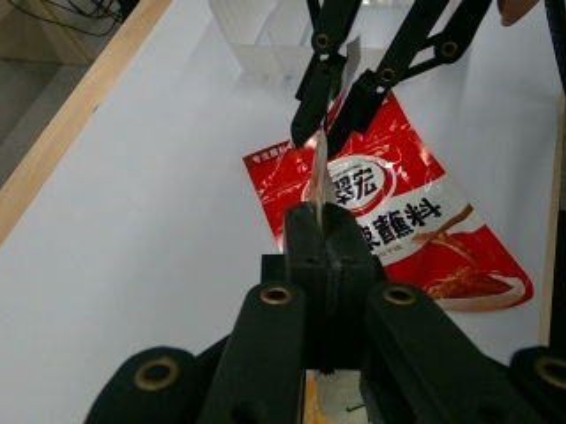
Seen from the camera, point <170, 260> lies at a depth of 34.9 cm.
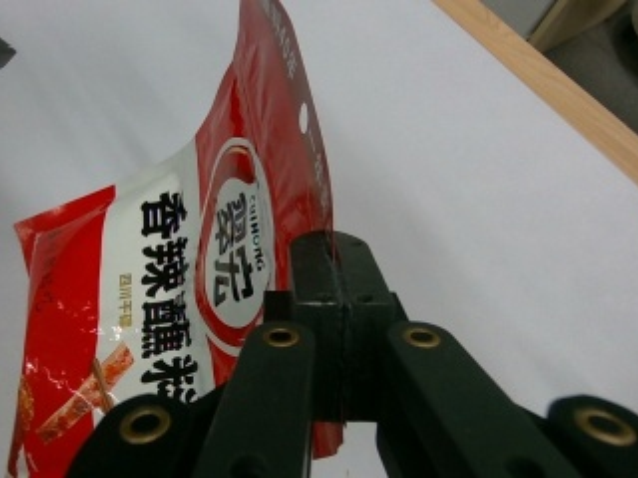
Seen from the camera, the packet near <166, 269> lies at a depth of 19.6 cm.
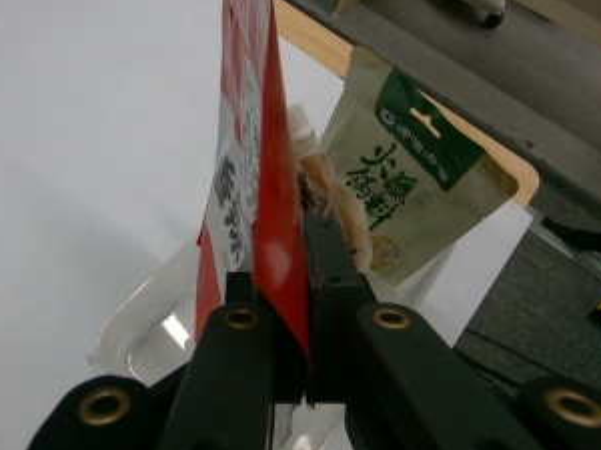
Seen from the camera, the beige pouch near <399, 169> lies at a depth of 30.5 cm.
